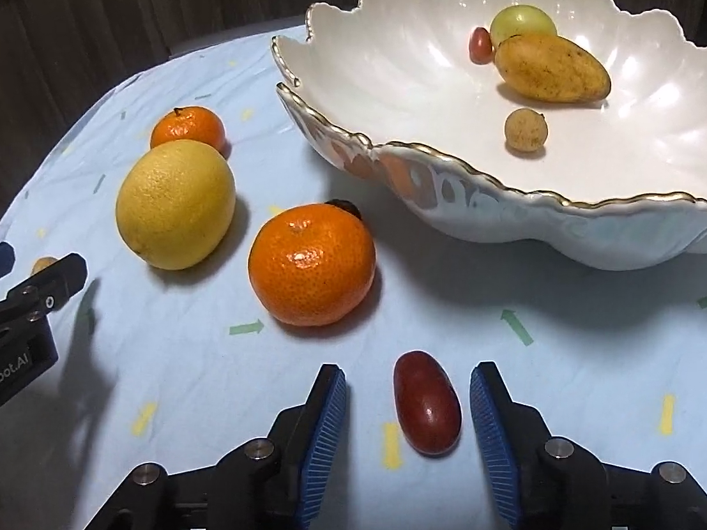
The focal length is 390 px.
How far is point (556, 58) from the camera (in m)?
0.197
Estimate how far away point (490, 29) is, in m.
0.245
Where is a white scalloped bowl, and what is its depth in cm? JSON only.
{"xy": [593, 227], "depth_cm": 9.4}
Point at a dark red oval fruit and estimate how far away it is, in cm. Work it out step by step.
Pixel: (427, 410)
Edge pixels: (396, 412), (457, 395)
Span in the image = √((457 − 396)² + (412 − 395)²) = 63 px
True span ≈ 1.9 cm
Distance from the camera = focal length × true span / span in the image = 390 × 1.9 / 63 = 11.8 cm
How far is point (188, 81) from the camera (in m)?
0.299
